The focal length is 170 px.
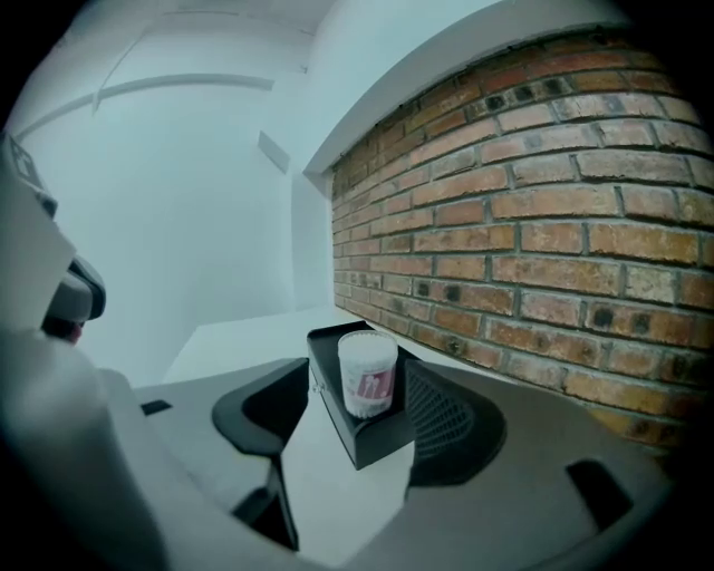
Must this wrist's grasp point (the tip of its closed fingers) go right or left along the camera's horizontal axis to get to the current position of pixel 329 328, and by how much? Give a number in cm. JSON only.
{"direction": "left", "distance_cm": 4.8}

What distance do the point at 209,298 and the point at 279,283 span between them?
1.133ft

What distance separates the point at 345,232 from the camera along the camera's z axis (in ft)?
2.305

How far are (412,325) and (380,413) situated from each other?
1.055 ft

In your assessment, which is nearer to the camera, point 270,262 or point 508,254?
point 508,254

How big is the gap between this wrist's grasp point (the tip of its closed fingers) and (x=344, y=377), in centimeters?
6.0

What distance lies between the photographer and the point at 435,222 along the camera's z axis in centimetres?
36.1

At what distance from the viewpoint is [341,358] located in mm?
150

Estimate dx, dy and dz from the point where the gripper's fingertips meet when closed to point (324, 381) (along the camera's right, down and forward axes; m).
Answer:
(-0.035, 0.086, 0.099)

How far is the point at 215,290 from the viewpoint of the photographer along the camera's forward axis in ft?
2.120

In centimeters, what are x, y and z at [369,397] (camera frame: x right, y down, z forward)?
(1.4, 11.0, 13.8)

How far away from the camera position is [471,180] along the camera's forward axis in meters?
0.276

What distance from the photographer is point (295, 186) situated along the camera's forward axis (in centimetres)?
70.2

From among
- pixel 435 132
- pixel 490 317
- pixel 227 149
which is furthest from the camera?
pixel 227 149

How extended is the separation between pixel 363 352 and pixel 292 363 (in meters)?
0.076

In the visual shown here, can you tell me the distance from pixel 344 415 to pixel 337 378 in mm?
63

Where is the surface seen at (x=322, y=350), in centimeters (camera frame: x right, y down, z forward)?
(-5.8, 12.8, 28.7)

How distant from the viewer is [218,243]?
63.9 cm

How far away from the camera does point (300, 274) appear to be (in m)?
0.750

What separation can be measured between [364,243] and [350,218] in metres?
0.144

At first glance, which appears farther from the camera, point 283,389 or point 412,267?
point 412,267

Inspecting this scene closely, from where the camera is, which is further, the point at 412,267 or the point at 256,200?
the point at 256,200

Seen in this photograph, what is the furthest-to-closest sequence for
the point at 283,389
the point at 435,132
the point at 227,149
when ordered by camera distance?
the point at 227,149 > the point at 435,132 > the point at 283,389

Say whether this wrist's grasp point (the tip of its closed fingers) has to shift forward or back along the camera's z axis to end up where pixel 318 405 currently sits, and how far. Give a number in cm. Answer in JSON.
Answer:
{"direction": "forward", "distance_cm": 12.3}

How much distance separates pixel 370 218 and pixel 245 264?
23.95 inches

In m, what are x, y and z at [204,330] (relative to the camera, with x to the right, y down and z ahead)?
(-0.544, 0.185, 0.475)

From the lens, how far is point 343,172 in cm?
68.3
